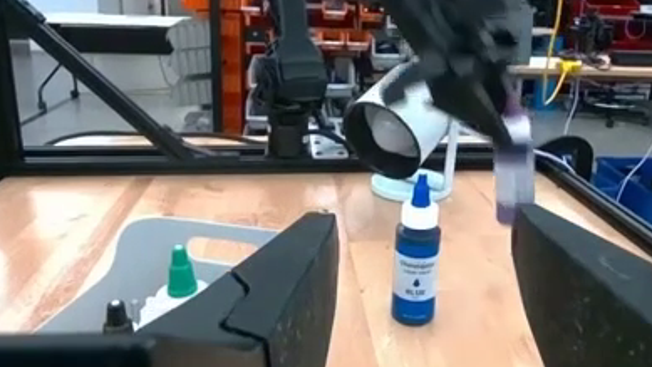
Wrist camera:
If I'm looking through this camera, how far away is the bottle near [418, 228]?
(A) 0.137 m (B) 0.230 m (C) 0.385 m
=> C
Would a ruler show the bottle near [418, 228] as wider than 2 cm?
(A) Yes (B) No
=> A
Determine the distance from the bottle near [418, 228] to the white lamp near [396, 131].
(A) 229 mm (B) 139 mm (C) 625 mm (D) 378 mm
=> A
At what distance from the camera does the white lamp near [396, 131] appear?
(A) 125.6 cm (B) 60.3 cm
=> B
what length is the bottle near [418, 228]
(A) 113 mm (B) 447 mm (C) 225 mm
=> A
